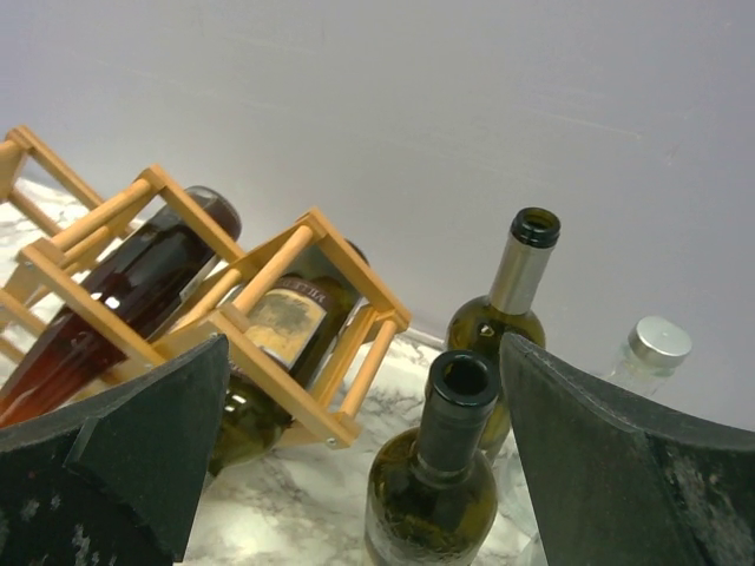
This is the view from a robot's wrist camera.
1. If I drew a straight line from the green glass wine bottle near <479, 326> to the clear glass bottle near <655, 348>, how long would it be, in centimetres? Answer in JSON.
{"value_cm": 10.8}
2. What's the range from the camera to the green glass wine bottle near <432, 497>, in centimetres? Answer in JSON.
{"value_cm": 23.1}
